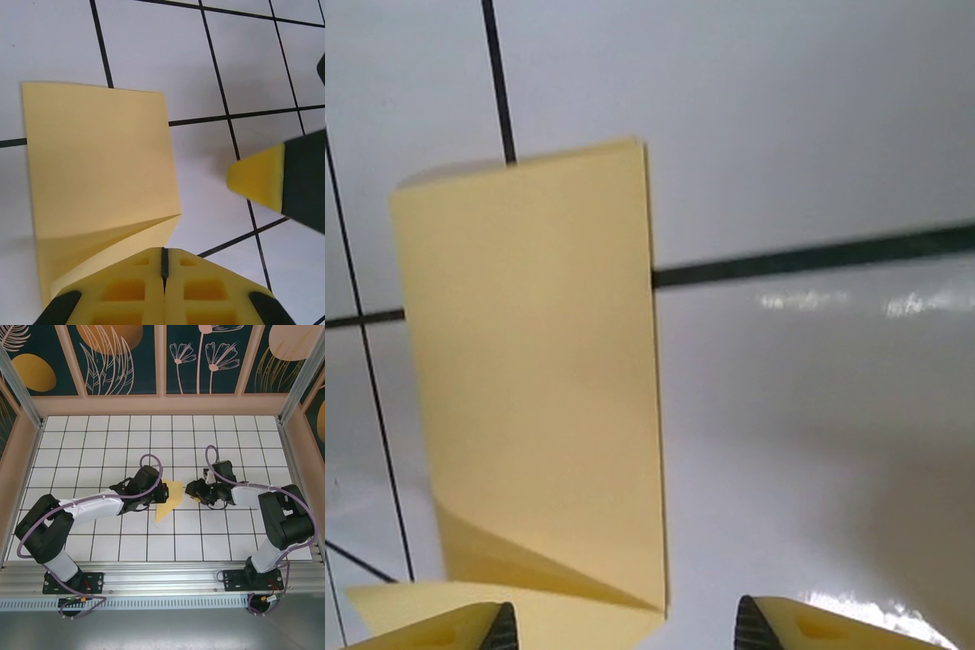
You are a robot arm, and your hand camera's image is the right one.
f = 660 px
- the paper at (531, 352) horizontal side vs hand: left
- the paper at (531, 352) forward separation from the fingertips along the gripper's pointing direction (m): 0.07
